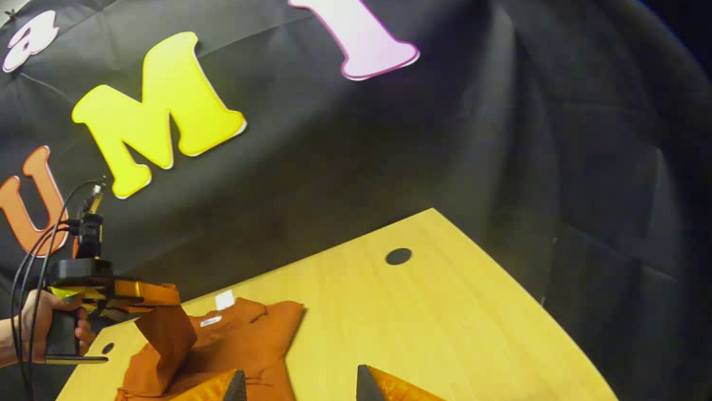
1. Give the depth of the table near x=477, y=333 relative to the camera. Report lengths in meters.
I'd estimate 0.351 m.
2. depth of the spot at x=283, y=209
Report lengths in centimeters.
Its depth is about 65.3 cm.
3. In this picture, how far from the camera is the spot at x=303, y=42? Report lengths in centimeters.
The camera is 55.8 cm from the spot at x=303, y=42.
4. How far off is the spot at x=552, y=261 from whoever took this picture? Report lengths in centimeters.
The depth is 75.9 cm.
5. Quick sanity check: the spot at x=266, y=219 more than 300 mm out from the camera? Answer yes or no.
yes
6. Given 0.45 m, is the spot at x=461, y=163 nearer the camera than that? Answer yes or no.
no
